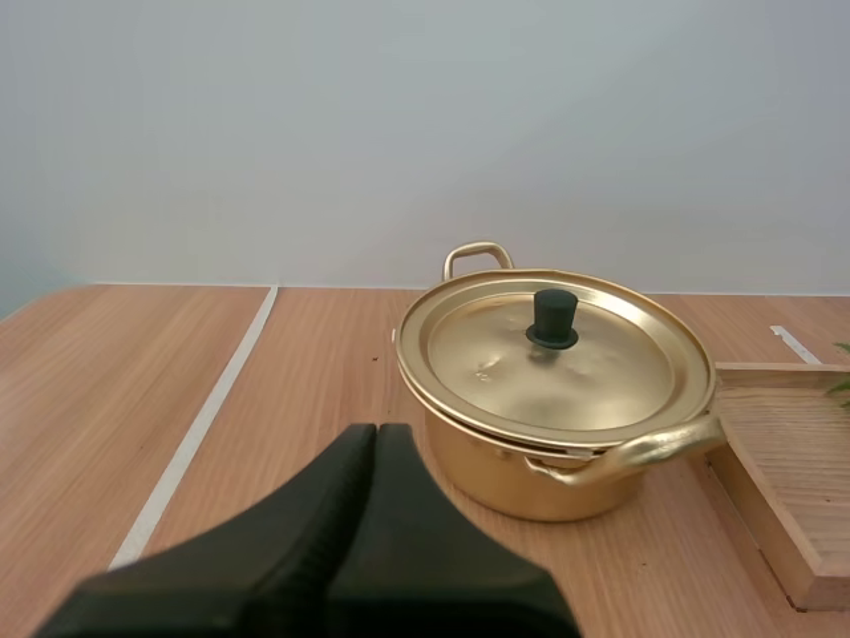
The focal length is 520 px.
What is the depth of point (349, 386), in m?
0.373
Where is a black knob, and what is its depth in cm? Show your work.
Location: (554, 318)
Edges: (552, 289), (552, 350)
Size in pixels = 350 - 289 = 61 px
Real size ~ 3.3 cm
Distance from the camera = focal length * real size / size in pixels = 520 * 3.3 / 61 = 28.1 cm
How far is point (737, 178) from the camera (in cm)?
44.5
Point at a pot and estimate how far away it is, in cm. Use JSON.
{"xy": [558, 400], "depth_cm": 24.8}
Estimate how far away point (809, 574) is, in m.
0.226
